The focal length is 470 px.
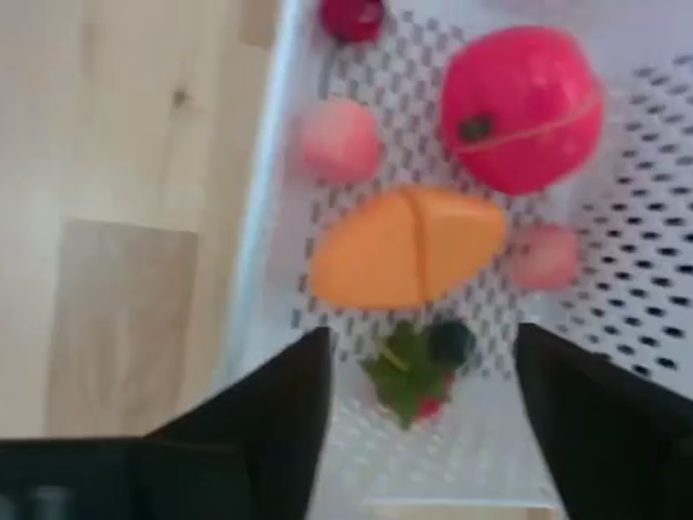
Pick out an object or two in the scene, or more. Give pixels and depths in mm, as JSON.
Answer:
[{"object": "strawberry", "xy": [409, 371], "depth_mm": 186}]

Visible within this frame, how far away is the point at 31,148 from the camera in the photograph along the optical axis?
16.8 cm

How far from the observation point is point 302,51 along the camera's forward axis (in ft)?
0.590

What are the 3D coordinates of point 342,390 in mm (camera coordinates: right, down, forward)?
(-1, 53, 191)

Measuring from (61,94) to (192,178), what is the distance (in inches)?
2.00

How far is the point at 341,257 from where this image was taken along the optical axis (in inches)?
6.13

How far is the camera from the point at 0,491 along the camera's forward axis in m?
0.038

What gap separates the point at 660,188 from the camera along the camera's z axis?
0.161 meters

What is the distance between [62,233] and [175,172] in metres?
0.044

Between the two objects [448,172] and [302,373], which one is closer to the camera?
[302,373]

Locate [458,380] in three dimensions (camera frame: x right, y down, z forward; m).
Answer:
(0.048, 0.052, 0.199)

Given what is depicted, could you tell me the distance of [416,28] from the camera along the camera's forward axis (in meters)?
0.184

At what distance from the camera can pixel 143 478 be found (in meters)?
0.038

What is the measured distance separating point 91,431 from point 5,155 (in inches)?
4.04

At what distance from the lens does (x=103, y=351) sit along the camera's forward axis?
178 mm

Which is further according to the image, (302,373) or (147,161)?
(147,161)

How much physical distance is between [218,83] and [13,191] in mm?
80
